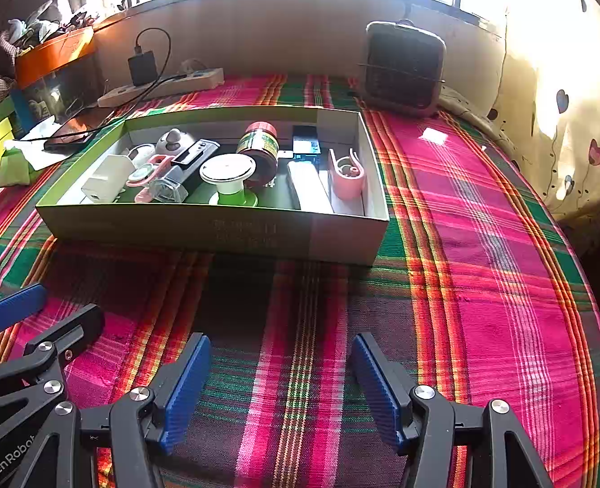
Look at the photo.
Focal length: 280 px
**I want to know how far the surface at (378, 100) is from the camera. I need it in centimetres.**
Roughly 34.3 centimetres.

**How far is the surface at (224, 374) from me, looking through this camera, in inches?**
Roughly 4.3 inches.

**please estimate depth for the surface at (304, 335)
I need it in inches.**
Roughly 5.0 inches.

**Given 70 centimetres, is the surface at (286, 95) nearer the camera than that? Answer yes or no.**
Yes.

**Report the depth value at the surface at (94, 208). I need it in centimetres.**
Roughly 13.4 centimetres.

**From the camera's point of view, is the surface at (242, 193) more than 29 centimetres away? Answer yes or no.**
No.

